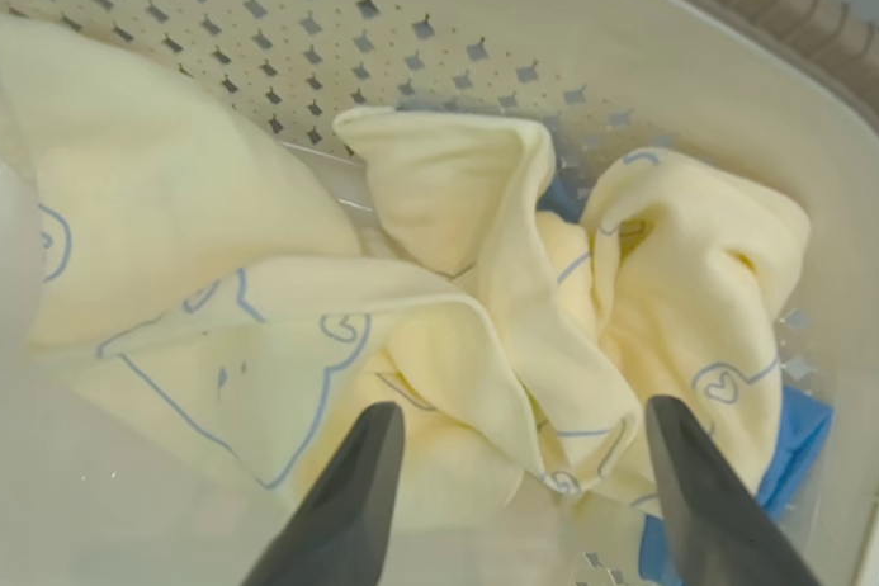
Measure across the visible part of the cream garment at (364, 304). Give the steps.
Physical span ≈ 18.6 cm
Edge pixels: (44, 239), (778, 388)
Span in the image = √((778 - 44)² + (388 - 239)²) = 749 px
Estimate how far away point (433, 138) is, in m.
0.162
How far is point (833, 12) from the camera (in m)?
0.101
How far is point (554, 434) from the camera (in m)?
0.162
